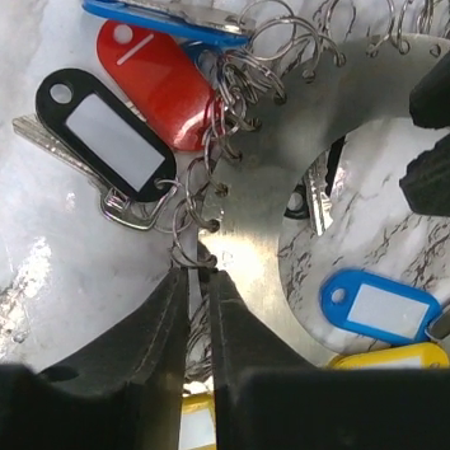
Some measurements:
If a horizontal line swept up the image from its bottom edge, which would it touch first, the red tag seen at <144, 59> or the blue tag seen at <364, 303>?
the blue tag
From the viewpoint of someone looking back toward the camera, is the blue tag seen at <364, 303> left of the red tag seen at <144, 59>?
yes
If the camera image is displayed rotated a half-turn, which side, right or left, would the red tag seen at <144, 59> be on relative to the blue tag seen at <364, 303>?
right
